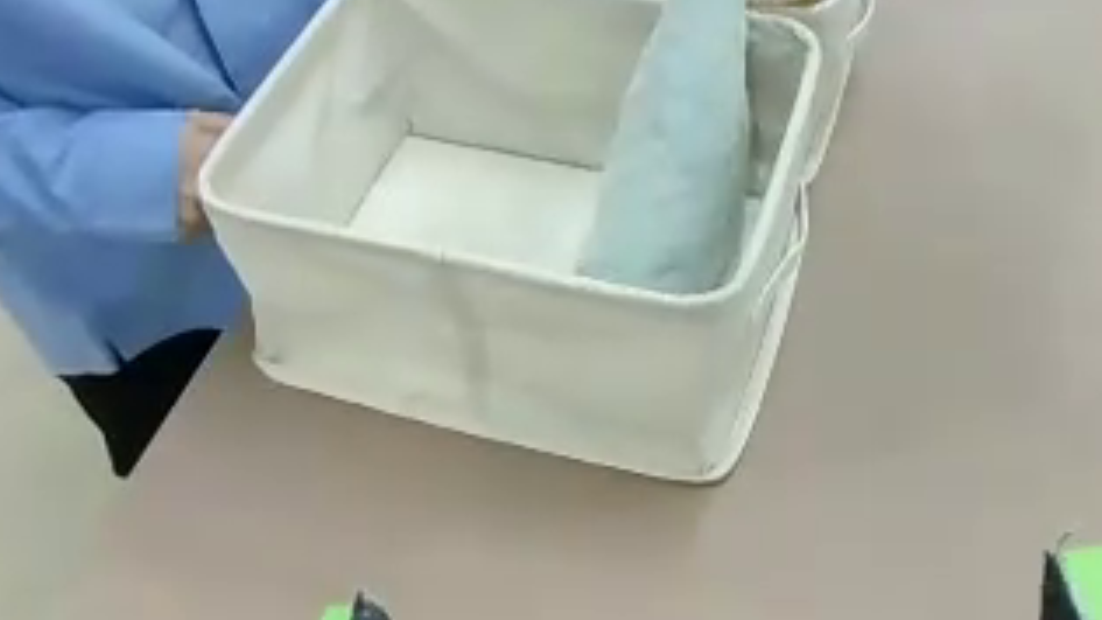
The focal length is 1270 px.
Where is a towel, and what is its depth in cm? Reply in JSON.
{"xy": [680, 159], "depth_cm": 64.1}
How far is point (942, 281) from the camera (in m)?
0.73
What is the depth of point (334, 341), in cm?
65.1
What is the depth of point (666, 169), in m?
0.64
